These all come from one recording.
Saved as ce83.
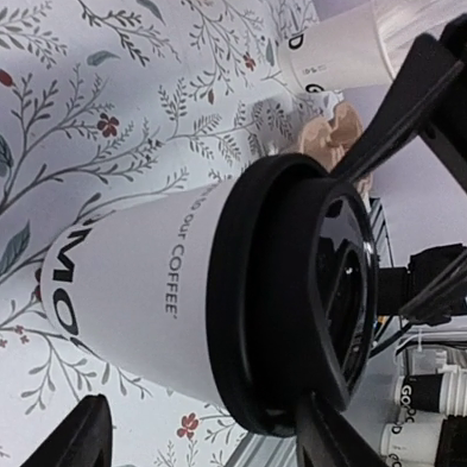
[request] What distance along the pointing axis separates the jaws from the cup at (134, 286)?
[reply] Roughly 3.1 centimeters.
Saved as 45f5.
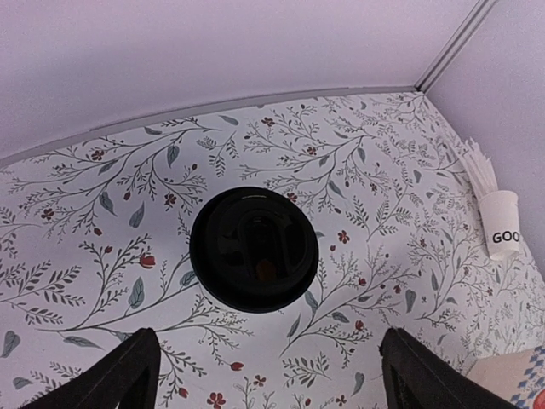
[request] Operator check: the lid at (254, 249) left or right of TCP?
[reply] Left.
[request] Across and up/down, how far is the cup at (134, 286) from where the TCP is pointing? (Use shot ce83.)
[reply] 2.0 centimeters to the left and 1.8 centimeters up.
